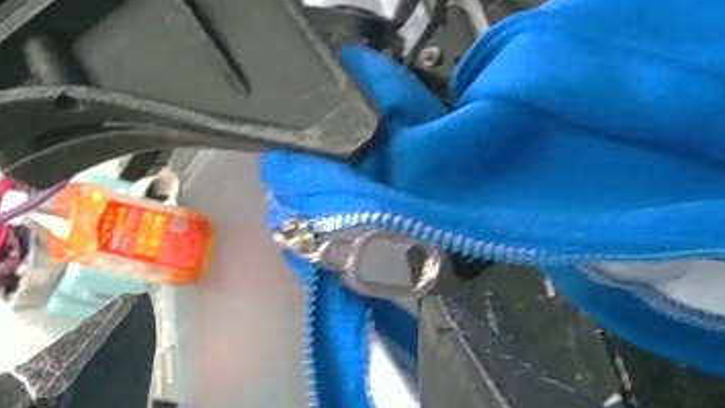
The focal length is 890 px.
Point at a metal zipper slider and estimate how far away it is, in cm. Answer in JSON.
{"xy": [388, 267], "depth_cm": 21.0}
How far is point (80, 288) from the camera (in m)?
2.557
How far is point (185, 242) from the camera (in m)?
0.894
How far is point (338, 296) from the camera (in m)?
0.214
